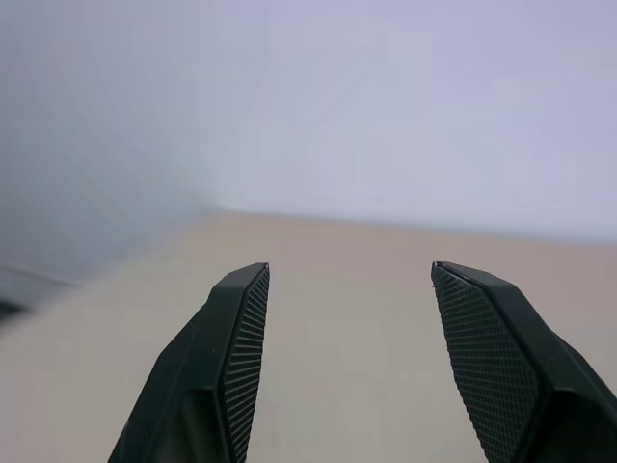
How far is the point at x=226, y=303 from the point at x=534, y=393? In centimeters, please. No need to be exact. Around 6 cm
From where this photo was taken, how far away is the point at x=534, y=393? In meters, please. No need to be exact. Around 0.06 m
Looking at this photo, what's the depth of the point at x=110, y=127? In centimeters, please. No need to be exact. Around 82 cm
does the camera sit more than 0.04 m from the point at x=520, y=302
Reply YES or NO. YES
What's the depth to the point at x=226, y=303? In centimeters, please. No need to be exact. Around 7 cm
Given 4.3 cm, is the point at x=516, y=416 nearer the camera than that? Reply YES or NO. NO
